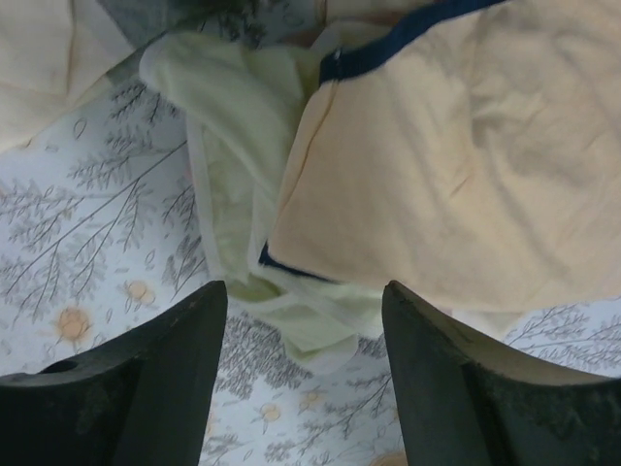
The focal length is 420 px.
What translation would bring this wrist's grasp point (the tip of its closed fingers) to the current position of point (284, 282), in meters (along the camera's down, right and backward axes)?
(0.005, -0.010, -0.058)

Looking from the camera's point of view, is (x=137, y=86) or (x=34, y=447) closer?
(x=34, y=447)

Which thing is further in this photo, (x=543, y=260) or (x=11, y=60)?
(x=543, y=260)

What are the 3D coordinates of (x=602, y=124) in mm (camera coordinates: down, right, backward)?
(-52, 139, -201)

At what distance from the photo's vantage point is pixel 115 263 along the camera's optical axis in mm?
233

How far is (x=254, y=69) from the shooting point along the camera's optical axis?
0.159m

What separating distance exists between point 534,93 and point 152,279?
0.217 meters

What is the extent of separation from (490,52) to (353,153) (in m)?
0.088

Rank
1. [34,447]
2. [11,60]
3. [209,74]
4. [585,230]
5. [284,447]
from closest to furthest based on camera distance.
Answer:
[34,447] → [209,74] → [11,60] → [585,230] → [284,447]

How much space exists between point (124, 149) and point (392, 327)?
16.5cm

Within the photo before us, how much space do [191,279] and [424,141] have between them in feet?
0.493

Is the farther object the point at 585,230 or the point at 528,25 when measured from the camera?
the point at 585,230

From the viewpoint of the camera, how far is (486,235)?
196 millimetres

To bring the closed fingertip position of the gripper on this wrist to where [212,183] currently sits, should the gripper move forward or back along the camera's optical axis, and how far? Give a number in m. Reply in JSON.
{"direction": "forward", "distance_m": 0.059}

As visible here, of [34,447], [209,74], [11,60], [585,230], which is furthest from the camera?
[585,230]

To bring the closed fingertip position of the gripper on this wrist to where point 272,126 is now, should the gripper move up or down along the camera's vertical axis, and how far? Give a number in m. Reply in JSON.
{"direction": "up", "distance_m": 0.059}

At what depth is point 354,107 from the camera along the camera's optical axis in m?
0.142

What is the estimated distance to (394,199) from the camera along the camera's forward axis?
166mm

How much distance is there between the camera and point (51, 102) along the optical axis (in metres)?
0.196

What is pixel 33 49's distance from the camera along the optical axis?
0.612ft

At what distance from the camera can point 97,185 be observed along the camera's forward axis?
21.9 centimetres

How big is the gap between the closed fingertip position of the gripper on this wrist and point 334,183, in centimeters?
4.0

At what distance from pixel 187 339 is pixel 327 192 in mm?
76

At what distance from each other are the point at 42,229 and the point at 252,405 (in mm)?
164

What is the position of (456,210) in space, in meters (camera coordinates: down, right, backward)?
(-0.010, 0.064, -0.184)

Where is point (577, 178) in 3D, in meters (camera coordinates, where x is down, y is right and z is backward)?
(-0.026, 0.129, -0.202)

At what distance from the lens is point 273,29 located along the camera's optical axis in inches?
7.96
